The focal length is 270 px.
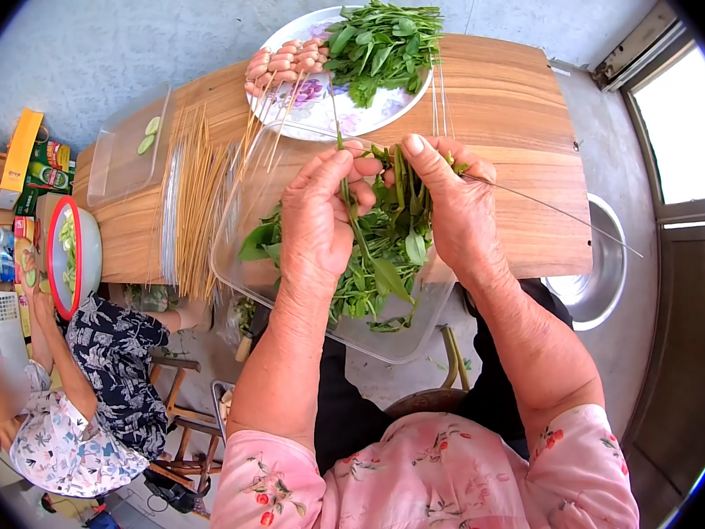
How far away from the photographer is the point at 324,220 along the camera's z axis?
8.62 inches

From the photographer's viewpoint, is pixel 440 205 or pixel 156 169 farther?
pixel 156 169

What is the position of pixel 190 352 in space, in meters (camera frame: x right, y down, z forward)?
(-0.608, 0.335, 0.853)

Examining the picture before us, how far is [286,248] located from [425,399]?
38.6 centimetres

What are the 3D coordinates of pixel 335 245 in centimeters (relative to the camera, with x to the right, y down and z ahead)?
(-1.5, -1.7, 23.8)

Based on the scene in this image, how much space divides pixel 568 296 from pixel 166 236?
107.6 cm

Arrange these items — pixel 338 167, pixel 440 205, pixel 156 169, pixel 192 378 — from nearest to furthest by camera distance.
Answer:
1. pixel 440 205
2. pixel 338 167
3. pixel 156 169
4. pixel 192 378

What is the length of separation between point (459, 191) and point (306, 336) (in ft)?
0.583

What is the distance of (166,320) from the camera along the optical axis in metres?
0.621

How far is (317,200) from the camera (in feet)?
0.695

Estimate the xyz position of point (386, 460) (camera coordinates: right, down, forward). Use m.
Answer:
(0.044, 0.246, 0.273)

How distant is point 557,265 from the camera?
37.4 cm

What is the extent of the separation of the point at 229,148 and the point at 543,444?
0.643m

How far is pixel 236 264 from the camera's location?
1.511 ft

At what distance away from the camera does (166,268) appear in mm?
494

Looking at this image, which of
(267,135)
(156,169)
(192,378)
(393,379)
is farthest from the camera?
(192,378)

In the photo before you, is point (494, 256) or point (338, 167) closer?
point (494, 256)

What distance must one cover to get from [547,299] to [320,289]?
0.260 m

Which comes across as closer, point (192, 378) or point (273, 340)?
point (273, 340)

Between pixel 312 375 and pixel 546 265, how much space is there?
0.408m

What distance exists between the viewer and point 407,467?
239 millimetres

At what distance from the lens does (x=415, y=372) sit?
2.368 feet

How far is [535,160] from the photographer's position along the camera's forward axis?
0.372 m
